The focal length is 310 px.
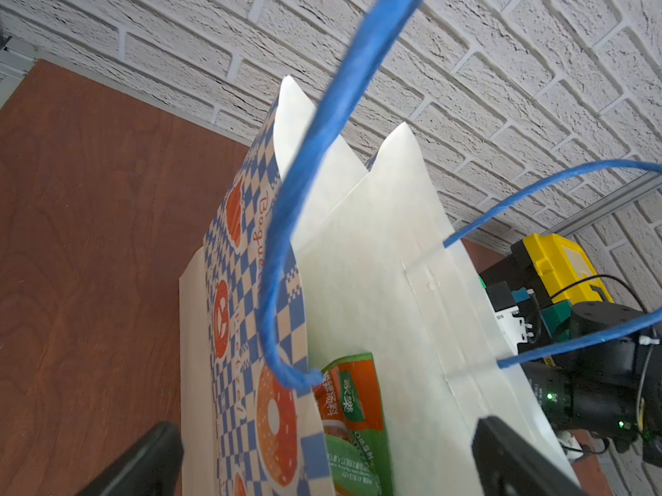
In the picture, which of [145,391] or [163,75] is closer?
[145,391]

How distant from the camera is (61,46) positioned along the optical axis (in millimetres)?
437

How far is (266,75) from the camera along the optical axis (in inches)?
19.31

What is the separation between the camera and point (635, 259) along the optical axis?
0.731 m

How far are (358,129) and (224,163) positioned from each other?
0.251m

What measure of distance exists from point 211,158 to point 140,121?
0.101m

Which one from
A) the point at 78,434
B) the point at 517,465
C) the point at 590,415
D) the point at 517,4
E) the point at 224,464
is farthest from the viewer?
the point at 517,4

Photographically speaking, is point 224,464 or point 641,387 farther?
point 641,387

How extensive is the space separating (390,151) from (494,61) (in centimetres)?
40.5

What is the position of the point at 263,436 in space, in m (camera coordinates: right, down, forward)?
(-0.031, 0.082, 0.143)

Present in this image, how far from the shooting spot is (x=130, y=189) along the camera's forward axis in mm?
389

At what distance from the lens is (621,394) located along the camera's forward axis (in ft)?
1.053

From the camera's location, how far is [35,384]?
26.0 cm

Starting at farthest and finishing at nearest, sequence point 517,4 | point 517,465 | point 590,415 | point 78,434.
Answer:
point 517,4 → point 590,415 → point 78,434 → point 517,465

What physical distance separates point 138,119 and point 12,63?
153 mm

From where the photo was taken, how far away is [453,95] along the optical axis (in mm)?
543

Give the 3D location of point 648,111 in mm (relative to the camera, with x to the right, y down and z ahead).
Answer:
(599, -242, 590)

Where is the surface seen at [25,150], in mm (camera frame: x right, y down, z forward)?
(-340, -102, 347)

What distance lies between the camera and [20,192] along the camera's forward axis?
0.324 m

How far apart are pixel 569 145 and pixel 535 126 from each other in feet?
0.357

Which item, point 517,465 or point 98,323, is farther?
point 98,323

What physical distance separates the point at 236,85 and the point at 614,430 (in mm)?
640

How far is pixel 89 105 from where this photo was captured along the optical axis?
1.365 feet
